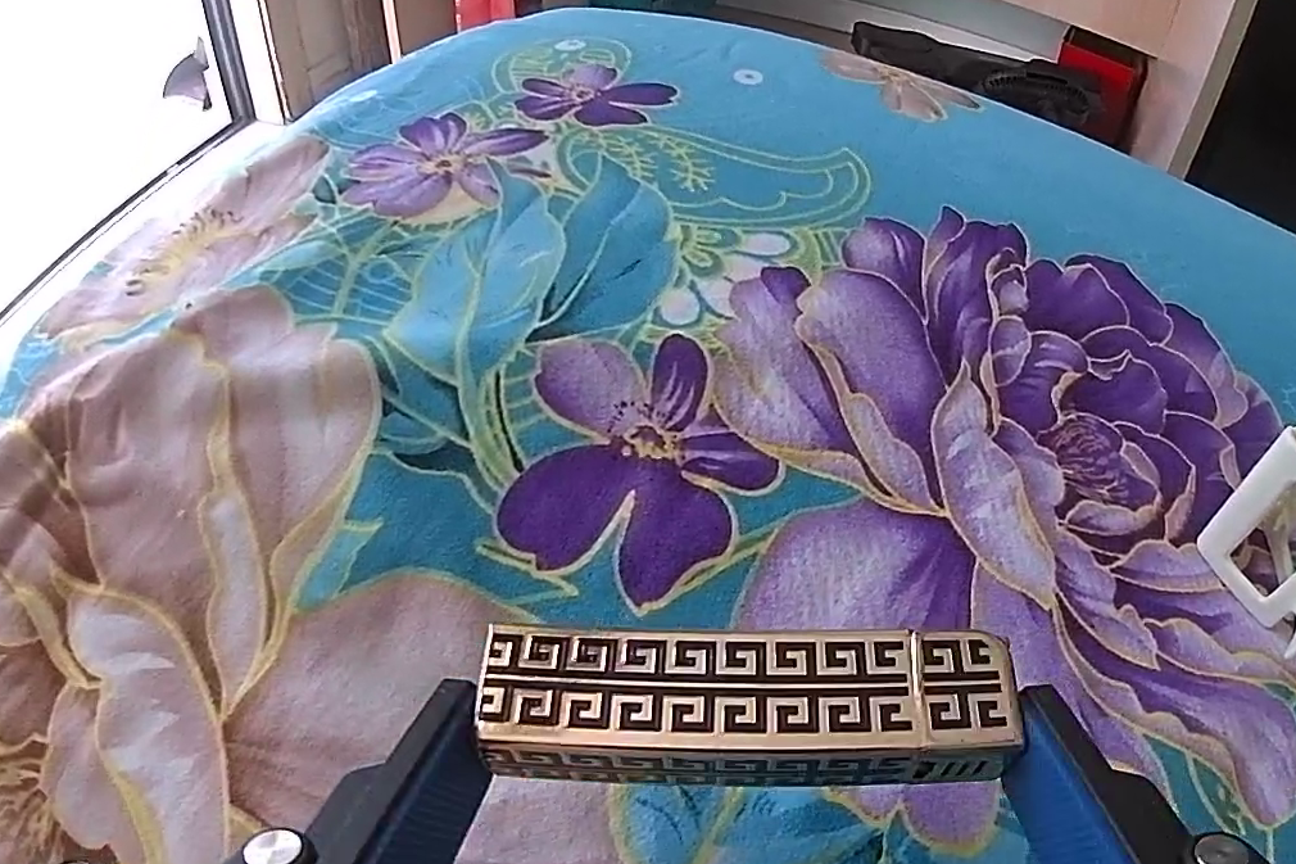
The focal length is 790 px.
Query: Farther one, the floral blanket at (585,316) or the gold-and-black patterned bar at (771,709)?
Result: floral blanket
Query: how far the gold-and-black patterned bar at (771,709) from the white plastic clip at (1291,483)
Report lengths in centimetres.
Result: 13.7
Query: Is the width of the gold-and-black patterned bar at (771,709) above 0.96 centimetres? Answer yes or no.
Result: Yes.
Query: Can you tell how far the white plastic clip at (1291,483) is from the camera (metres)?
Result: 0.152
